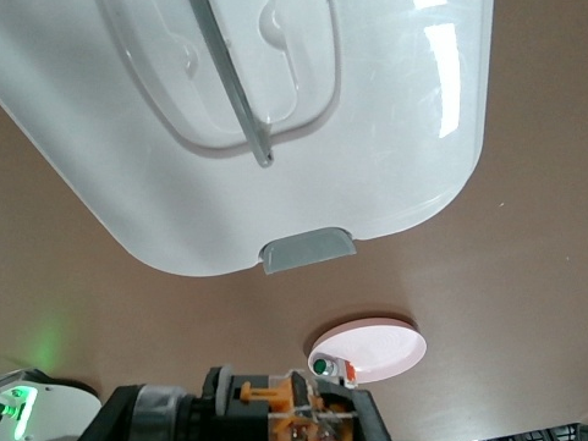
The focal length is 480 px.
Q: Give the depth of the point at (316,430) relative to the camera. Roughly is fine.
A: roughly 5 in
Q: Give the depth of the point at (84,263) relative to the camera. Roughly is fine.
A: roughly 21 in
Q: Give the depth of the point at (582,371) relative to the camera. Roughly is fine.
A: roughly 35 in
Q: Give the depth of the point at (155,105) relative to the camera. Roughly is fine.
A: roughly 9 in
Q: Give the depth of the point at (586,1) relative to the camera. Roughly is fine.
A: roughly 15 in
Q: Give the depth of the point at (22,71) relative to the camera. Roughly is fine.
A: roughly 8 in
